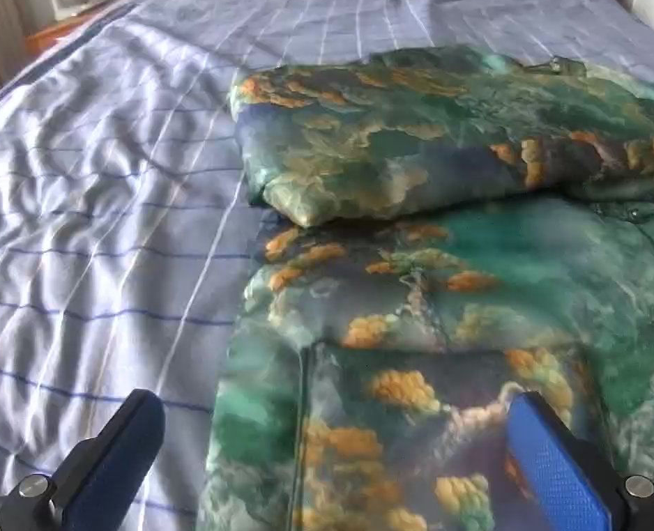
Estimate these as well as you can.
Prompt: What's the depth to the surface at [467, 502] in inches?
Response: 5.9 in

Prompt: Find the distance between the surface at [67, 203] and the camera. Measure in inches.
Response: 13.7 in

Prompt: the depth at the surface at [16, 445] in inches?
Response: 7.9 in

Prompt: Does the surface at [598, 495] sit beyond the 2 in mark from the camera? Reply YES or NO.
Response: YES

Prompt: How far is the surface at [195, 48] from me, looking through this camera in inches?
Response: 22.2 in

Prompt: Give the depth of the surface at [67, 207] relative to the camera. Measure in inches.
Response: 13.5 in

